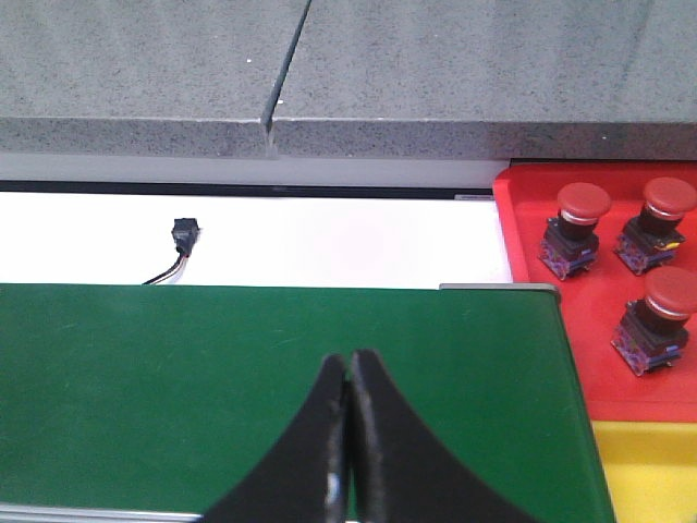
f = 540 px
<question>For someone standing across from the camera and looking straight back at it, is the red cap located at (671, 286) to the left or right of the connector located at (185, 233)?
[1] left [2] right</question>
<answer>[1]</answer>
<question>Suppose a light puff of air blows the red cap located at (671, 286) slightly toward the camera's right. Do the red cap located at (671, 286) and the connector located at (185, 233) end up further apart or closer together?
[1] closer together [2] further apart</question>
<answer>[2]</answer>
<question>Which side should I shove the red tray located at (594, 296) from, left or right, so it slides out of the frame across the more distant side edge?
[1] right [2] left</question>
<answer>[1]</answer>
